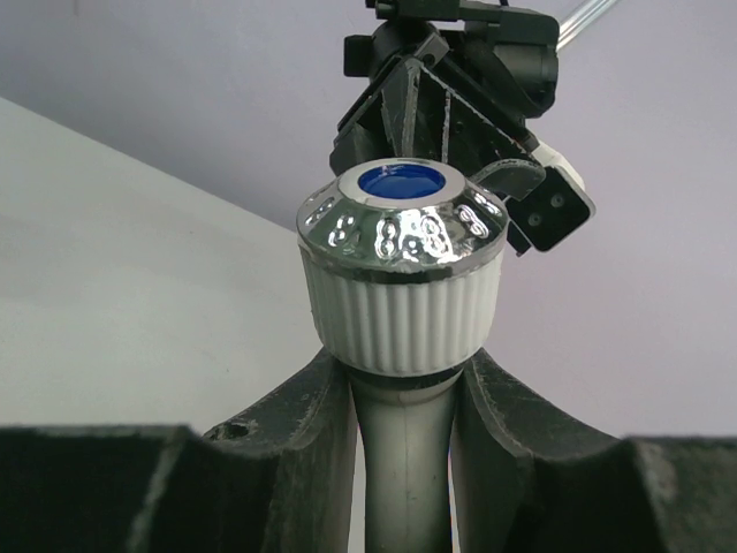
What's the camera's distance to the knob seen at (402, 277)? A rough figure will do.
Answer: Approximately 3 inches
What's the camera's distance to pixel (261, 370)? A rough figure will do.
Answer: Approximately 24 inches
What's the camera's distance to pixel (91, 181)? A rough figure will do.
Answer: Approximately 24 inches
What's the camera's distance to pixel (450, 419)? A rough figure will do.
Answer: Approximately 4 inches
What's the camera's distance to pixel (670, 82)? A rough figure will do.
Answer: Approximately 29 inches
